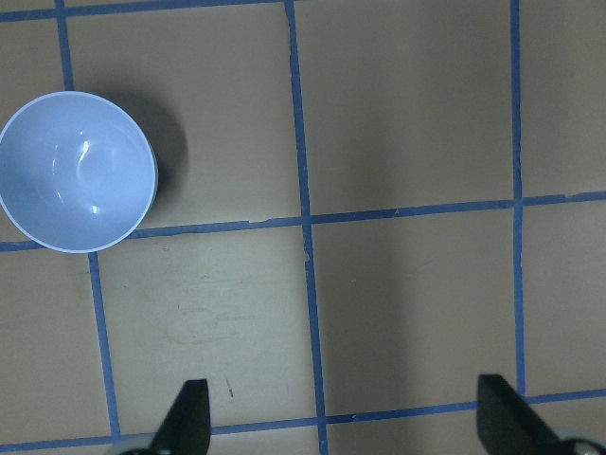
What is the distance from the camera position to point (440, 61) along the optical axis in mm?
481

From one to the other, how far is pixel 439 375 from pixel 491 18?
1.340 feet

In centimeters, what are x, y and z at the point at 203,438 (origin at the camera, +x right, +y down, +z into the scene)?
(-3.2, 6.6, 13.8)

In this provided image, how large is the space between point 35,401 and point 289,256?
1.112ft

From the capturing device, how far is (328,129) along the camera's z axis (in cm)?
48.4

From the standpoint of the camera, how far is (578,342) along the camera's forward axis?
20.60 inches

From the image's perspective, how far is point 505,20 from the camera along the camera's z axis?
47.9cm

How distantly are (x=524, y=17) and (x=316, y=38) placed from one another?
0.751ft

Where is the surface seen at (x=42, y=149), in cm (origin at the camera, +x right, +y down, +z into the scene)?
(-26.6, -8.1, 44.3)

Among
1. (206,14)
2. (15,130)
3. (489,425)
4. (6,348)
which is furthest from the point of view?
(6,348)

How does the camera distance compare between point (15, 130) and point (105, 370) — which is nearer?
point (15, 130)

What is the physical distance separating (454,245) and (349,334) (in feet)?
0.52

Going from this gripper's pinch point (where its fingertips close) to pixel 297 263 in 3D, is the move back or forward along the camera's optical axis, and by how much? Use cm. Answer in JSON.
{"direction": "forward", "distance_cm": 33.9}

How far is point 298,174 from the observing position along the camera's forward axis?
1.603 feet

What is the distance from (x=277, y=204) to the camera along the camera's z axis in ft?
1.61

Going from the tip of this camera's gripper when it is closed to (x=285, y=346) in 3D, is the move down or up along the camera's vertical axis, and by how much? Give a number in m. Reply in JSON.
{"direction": "down", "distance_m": 0.078}

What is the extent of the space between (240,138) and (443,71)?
235mm

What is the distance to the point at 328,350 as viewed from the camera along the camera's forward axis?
0.51 meters

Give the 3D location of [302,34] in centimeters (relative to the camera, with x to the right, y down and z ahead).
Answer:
(-0.3, -20.9, 47.2)

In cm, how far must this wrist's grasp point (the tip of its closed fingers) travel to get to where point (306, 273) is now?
34.1

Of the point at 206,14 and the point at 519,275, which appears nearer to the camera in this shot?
the point at 206,14

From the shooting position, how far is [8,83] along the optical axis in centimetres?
46.6

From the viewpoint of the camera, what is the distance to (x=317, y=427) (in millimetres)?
521

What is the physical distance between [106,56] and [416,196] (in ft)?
1.21

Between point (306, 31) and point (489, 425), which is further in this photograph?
point (306, 31)

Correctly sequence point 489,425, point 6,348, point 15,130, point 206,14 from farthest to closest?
point 6,348 → point 206,14 → point 15,130 → point 489,425

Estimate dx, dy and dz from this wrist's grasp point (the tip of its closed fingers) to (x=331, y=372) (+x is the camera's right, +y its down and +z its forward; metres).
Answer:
(0.018, 0.110, 0.355)
